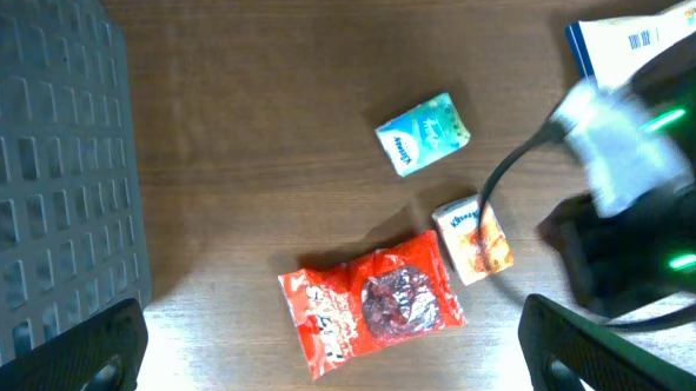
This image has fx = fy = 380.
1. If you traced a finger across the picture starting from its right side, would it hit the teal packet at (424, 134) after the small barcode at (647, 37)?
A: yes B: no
A: yes
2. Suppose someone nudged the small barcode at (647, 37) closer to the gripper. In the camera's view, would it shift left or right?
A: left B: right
A: left
